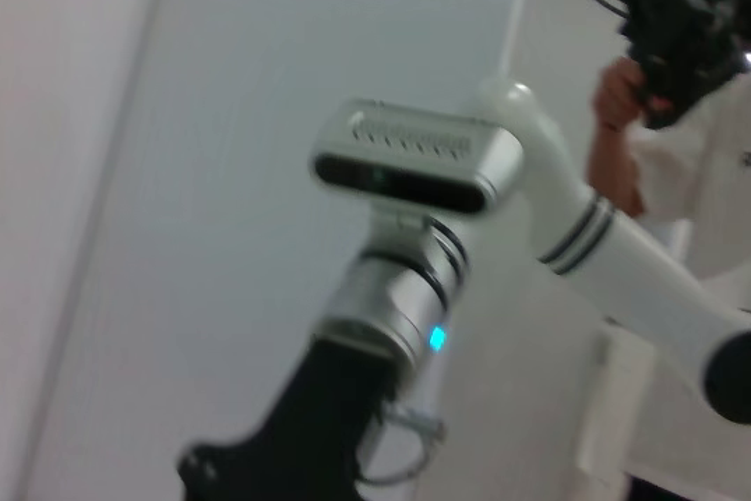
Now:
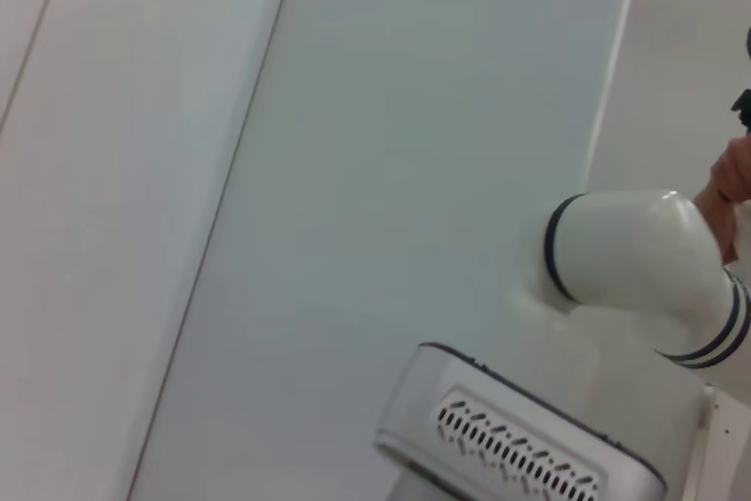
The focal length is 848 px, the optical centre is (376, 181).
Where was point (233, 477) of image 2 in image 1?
[134, 427]
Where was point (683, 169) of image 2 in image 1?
[582, 110]
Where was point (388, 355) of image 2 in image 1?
[294, 299]
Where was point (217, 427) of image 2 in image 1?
[116, 377]
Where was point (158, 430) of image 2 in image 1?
[53, 382]
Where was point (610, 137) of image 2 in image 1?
[514, 79]
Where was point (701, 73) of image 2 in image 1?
[601, 15]
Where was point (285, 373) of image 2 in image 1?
[187, 320]
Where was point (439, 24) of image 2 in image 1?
out of view
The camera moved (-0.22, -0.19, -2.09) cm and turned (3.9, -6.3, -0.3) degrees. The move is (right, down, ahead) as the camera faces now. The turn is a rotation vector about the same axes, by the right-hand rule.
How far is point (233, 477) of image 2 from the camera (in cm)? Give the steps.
Same point in image 1: (134, 427)
Lens distortion: small
With the camera's turn undone = (134, 427) rotated by (-3.9, 6.3, 0.3) degrees = (227, 483)
Shift in x = 227 - 233 = -6 px, too small to triangulate
Depth by eye ≈ 90.7 cm
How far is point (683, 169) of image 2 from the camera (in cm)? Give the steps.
Same point in image 1: (582, 110)
Lens distortion: small
With the camera's turn undone = (582, 110) rotated by (-3.9, 6.3, 0.3) degrees = (683, 168)
Shift in y = 168 - 169 = -1 px, too small to triangulate
Depth by eye ≈ 201.1 cm
